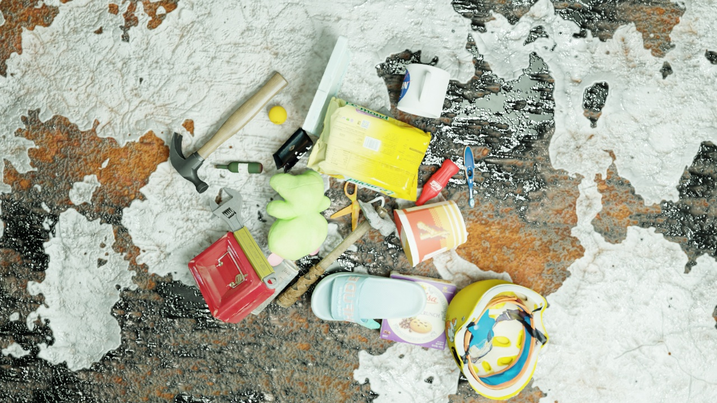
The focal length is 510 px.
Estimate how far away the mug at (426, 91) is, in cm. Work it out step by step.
Opposite edges: (429, 65), (417, 115)
Actual span ≈ 10.6 cm
Span in the image = √((429 - 417)² + (115 - 65)²) = 51 px
Depth = focal length · actual span / span in the image = 510 · 10.6 / 51 = 106.0 cm
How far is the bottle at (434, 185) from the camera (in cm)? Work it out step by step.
Opposite edges: (454, 163), (417, 205)
Actual span ≈ 12.1 cm
Span in the image = √((454 - 417)² + (205 - 163)²) = 56 px
Depth = focal length · actual span / span in the image = 510 · 12.1 / 56 = 110.2 cm
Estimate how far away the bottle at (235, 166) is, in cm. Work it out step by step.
Opposite edges: (214, 166), (262, 168)
Actual span ≈ 10.7 cm
Span in the image = √((262 - 214)² + (168 - 166)²) = 48 px
Depth = focal length · actual span / span in the image = 510 · 10.7 / 48 = 113.7 cm
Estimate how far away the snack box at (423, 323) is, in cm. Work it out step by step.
Opposite edges: (424, 276), (412, 344)
Actual span ≈ 15.0 cm
Span in the image = √((424 - 412)² + (344 - 276)²) = 69 px
Depth = focal length · actual span / span in the image = 510 · 15.0 / 69 = 110.9 cm
